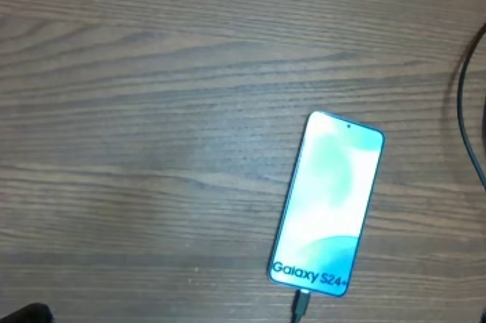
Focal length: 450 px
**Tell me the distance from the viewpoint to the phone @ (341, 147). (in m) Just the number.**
0.405

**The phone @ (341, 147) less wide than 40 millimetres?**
No.

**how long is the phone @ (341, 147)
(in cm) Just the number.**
15.7

